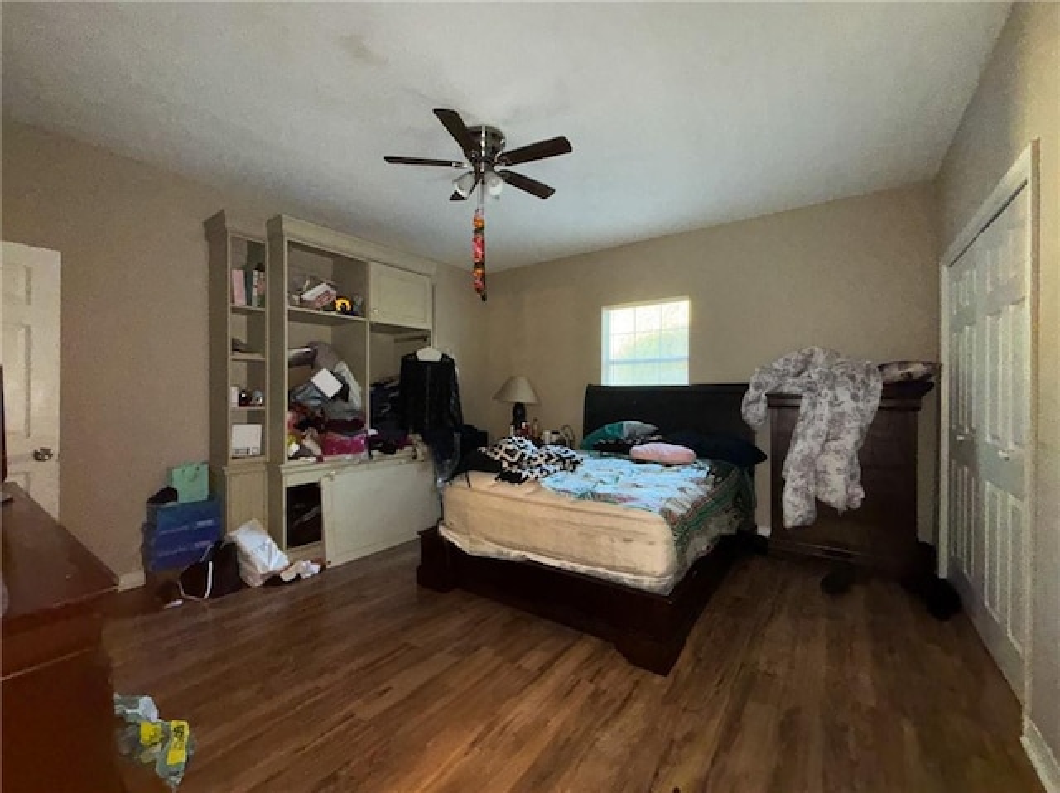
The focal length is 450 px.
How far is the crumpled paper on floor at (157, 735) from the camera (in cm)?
96.9
